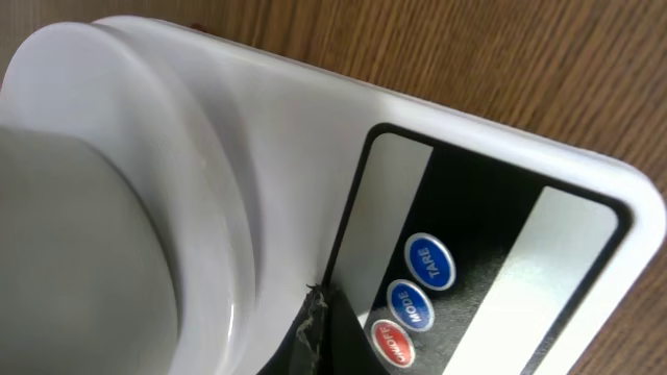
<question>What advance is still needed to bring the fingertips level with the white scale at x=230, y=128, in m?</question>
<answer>0.025</answer>
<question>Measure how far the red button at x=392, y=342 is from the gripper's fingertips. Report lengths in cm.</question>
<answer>1.9</answer>
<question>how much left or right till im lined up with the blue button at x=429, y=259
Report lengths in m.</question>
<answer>right: 0.024</answer>
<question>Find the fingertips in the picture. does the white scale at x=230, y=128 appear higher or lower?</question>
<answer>higher</answer>
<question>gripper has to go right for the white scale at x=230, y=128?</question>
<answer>no</answer>
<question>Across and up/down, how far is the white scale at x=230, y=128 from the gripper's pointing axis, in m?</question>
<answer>left: 0.029, up: 0.045</answer>
